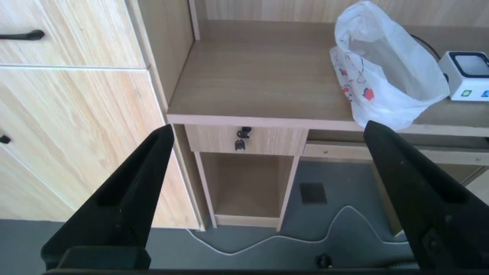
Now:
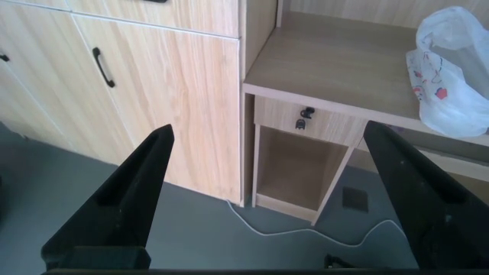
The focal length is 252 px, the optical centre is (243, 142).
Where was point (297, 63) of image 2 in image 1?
[224, 79]
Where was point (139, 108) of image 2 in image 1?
[53, 159]
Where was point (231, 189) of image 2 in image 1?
[187, 218]
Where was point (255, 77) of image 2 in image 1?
[180, 104]
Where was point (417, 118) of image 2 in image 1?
[351, 119]
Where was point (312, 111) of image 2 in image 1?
[249, 129]
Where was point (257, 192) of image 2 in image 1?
[215, 213]
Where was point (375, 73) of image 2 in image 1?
[304, 77]
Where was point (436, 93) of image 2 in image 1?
[364, 94]
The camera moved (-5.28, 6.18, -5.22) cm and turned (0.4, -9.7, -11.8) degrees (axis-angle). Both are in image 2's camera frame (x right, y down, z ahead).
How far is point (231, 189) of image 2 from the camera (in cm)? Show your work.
Same point in image 1: (187, 218)
Lens distortion: small
Corrected for the turn = (187, 218) rotated by (-0.4, 9.7, 11.8) degrees = (216, 209)
Shift in y = 209 − 189 = 20 px
Pixels from centre = 209 − 142 = 67 px
Depth = (focal length × move down − pixels from centre × move ahead) ÷ shift = (252 × 6.18 − 67 × (-5.22)) ÷ 20 = (1557.36 − (-349.74)) ÷ 20 = 1907.1 ÷ 20 = 95.4 cm
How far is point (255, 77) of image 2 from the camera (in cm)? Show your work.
Same point in image 1: (180, 104)
Lens distortion: small
Corrected for the turn = (180, 104) rotated by (-0.4, 9.7, 11.8) degrees = (232, 99)
Shift in x = 232 − 255 = -23 px
Pixels from centre = 232 − 243 = -11 px
Depth = (focal length × move right − pixels from centre × move ahead) ÷ shift = (252 × (-5.28) − (-11) × (-5.22)) ÷ (-23) = (-1330.56 − 57.42) ÷ (-23) = -1387.98 ÷ (-23) = 60.3 cm
